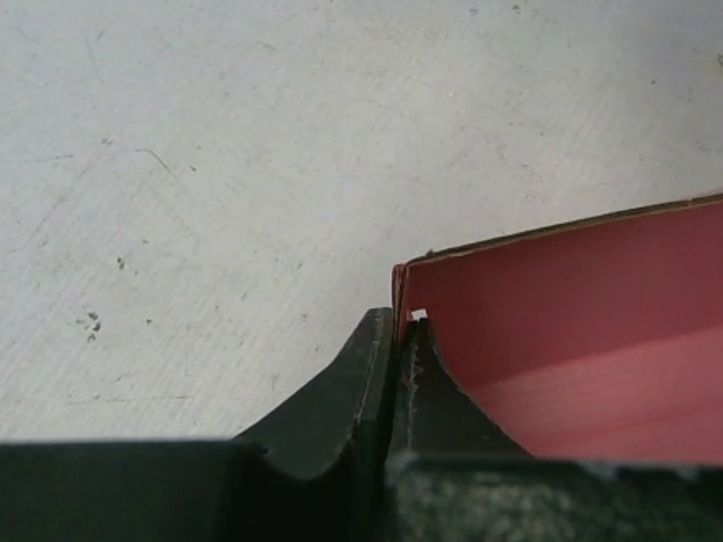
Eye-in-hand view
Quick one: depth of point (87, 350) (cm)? 25.0 cm.
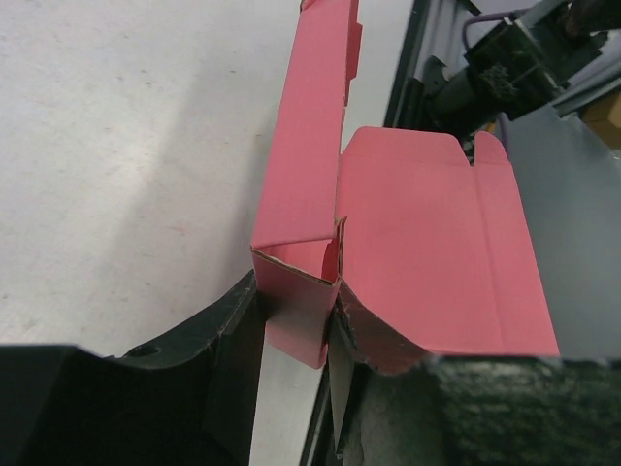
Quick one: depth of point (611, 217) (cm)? 61.6 cm.
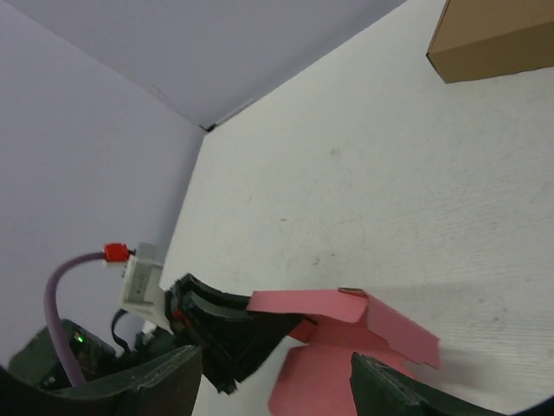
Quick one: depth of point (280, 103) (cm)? 65.0 cm.
